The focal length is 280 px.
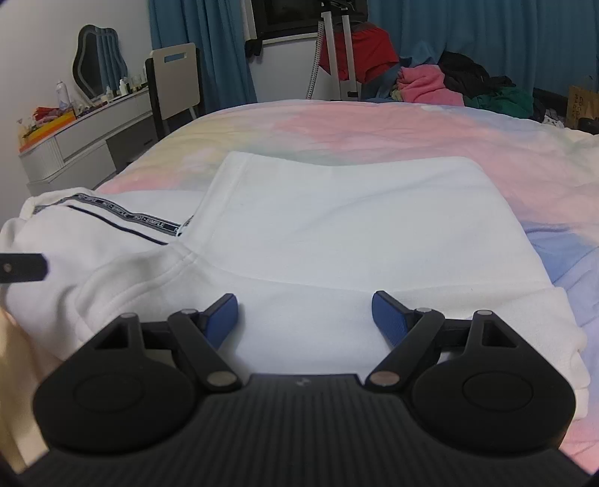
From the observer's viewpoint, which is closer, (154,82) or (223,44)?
(154,82)

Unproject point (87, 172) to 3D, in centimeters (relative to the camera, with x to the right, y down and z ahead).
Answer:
(-106.9, -32.7, 103.7)

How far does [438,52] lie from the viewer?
124.6 cm

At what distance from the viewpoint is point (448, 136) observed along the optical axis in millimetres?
399

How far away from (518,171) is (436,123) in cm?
19.6

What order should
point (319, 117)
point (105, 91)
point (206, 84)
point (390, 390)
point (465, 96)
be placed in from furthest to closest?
point (206, 84) → point (105, 91) → point (465, 96) → point (319, 117) → point (390, 390)

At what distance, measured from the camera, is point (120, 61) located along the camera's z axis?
4.536ft

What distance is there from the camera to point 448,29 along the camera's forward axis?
1.139 metres

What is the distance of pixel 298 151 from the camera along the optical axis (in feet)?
1.433

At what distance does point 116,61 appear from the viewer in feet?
4.446

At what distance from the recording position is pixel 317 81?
169.1 cm

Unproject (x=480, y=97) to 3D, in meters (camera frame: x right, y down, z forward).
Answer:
(0.809, -0.655, 0.994)

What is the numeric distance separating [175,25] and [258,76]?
863 millimetres

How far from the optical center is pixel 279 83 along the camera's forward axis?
1.785m

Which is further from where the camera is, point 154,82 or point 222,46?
point 222,46

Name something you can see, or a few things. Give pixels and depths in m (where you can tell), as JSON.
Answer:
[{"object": "pastel bedspread", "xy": [411, 127], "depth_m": 0.447}, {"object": "blue curtains", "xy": [486, 33], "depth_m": 1.055}, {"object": "white garment", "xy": [356, 224]}, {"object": "bed", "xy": [374, 124], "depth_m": 0.484}]

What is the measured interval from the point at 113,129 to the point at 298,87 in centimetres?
124.5

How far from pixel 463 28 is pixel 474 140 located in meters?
1.461
